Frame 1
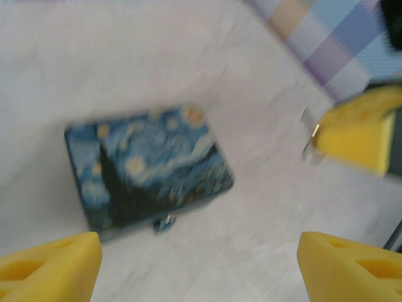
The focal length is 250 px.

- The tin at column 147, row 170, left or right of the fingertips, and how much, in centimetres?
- Around 5.6 centimeters to the left.
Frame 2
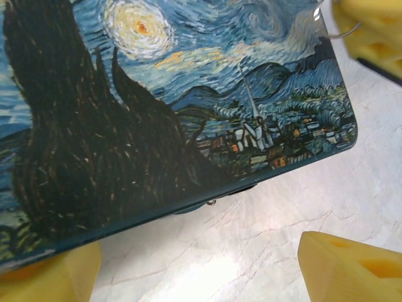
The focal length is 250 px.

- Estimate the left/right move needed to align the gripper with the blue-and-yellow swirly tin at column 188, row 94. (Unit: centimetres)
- It comes to 0.4 centimeters to the left.
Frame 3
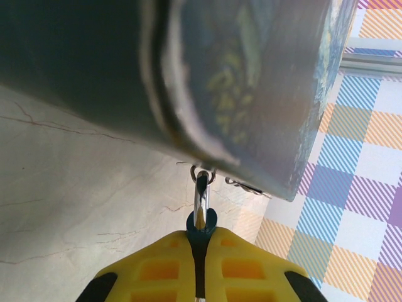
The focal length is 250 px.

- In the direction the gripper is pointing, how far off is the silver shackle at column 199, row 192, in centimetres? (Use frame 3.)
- Around 0.8 centimeters to go.
